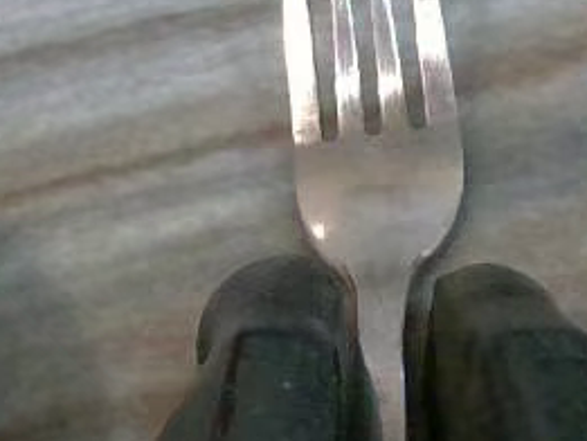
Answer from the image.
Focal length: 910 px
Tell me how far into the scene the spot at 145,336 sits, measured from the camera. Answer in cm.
around 10.8 cm
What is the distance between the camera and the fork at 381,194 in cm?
around 12.3 cm
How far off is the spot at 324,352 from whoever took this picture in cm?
around 8.3 cm
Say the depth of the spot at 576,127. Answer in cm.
around 11.5 cm
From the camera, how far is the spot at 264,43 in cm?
around 14.3 cm
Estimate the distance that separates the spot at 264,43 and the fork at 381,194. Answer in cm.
around 3.5 cm
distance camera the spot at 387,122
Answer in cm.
around 13.1 cm
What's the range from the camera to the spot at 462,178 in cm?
around 12.1 cm
